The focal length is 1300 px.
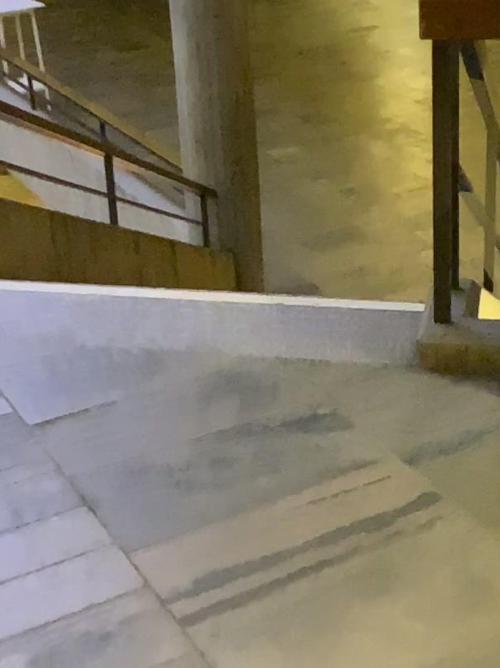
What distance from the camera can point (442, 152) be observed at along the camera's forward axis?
114 inches

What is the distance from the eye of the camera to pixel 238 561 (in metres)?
2.40

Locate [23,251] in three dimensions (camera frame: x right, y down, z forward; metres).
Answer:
(-0.71, -0.26, 4.15)

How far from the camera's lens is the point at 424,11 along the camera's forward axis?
260 centimetres

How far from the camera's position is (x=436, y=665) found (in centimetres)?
211

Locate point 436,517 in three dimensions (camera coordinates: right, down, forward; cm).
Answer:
(35, 35, 248)

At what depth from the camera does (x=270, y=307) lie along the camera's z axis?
335 centimetres

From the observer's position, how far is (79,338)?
10.7 feet

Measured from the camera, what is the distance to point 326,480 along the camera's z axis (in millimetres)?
2615

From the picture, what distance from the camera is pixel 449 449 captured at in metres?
2.69

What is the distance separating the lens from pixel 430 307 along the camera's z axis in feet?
10.1
